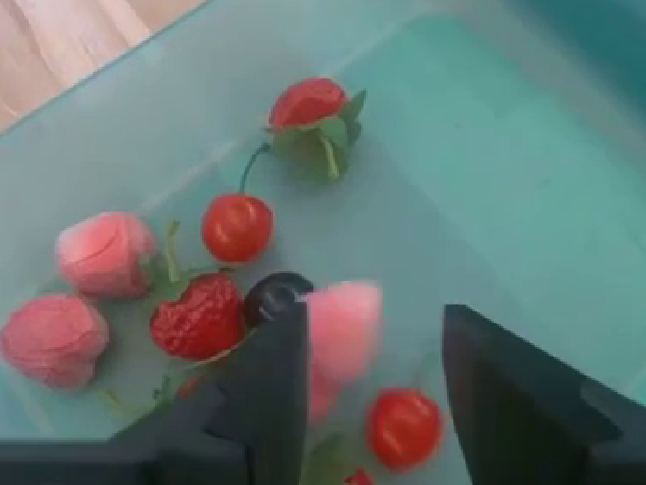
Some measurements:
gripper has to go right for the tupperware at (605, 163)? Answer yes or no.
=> Yes
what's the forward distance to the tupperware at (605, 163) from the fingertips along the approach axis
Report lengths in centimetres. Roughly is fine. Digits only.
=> 14
